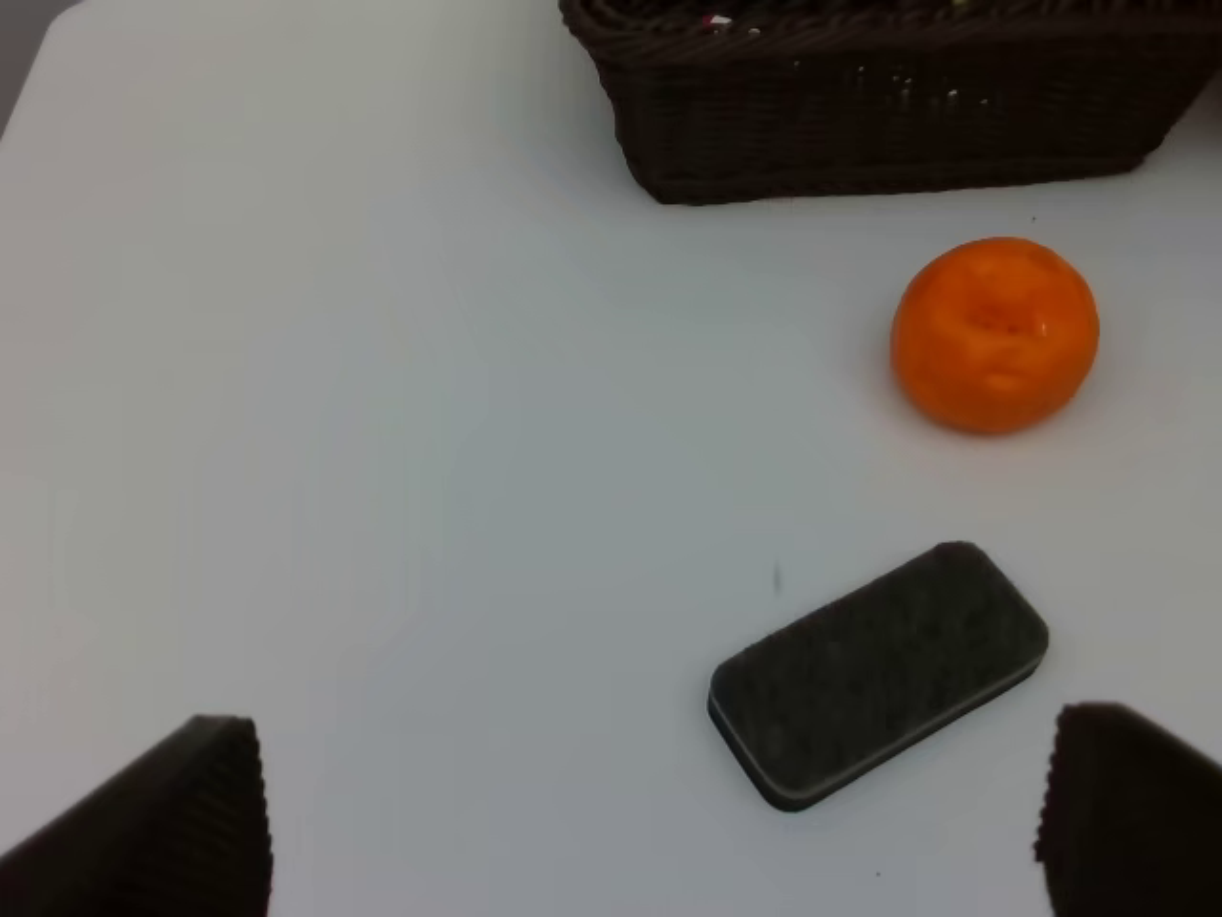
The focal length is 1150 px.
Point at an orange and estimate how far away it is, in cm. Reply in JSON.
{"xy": [995, 333], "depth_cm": 42.1}
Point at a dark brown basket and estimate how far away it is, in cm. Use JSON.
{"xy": [808, 96], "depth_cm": 46.6}
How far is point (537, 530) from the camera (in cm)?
42.8
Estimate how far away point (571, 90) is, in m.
0.568
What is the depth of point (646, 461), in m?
0.445
